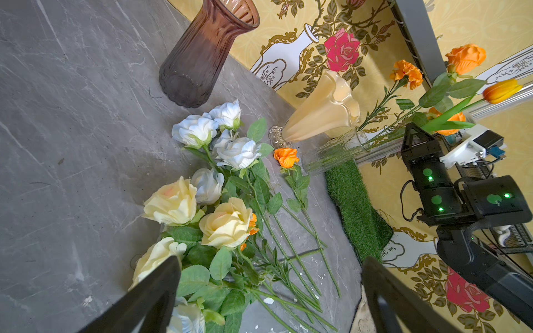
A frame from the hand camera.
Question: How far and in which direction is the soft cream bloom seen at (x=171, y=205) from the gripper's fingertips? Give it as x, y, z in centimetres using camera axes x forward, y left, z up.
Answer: 14.4, 12.5, -0.2

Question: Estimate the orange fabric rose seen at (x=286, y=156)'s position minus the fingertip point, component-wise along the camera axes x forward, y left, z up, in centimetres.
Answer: 43.7, -5.2, 6.4

